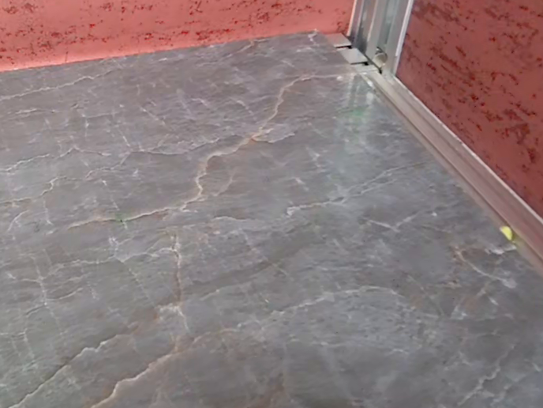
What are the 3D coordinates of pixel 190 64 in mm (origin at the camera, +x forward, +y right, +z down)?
(427, -65, -105)

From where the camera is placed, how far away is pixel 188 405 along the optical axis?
229 millimetres

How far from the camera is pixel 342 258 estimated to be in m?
0.300

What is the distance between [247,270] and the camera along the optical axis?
0.284 meters

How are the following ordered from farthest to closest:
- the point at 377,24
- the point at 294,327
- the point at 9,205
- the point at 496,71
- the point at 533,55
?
the point at 377,24, the point at 496,71, the point at 533,55, the point at 9,205, the point at 294,327

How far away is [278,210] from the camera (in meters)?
0.319

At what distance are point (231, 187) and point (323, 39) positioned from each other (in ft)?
0.635

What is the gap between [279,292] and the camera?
278 millimetres

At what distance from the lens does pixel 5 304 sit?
245mm

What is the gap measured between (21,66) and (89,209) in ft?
0.698

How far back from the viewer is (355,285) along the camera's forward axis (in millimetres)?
288

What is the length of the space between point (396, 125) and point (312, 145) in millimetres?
60

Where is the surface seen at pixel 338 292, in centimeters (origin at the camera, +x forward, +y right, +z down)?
(28.3, 2.8, 3.9)

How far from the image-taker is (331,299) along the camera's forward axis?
28.1cm

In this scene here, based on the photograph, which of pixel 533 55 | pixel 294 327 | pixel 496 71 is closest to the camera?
pixel 294 327

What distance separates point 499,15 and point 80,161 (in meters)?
0.300

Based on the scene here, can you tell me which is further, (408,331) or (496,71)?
(496,71)

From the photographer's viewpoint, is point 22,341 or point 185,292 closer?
point 22,341

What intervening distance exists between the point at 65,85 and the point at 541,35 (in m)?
0.319

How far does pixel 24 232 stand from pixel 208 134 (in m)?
0.140

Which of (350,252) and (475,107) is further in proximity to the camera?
(475,107)

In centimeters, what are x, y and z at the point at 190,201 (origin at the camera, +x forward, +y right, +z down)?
(31.6, -4.8, -0.1)

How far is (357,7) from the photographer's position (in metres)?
0.518
